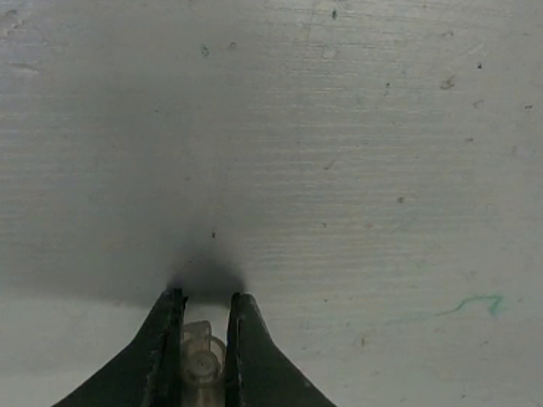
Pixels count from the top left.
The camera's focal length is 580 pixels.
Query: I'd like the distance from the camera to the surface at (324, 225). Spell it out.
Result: fourteen centimetres
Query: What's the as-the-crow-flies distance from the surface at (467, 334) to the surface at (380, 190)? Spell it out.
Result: seven centimetres
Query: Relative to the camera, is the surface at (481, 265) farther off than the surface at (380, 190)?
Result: yes
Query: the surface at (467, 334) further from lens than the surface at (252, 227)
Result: yes
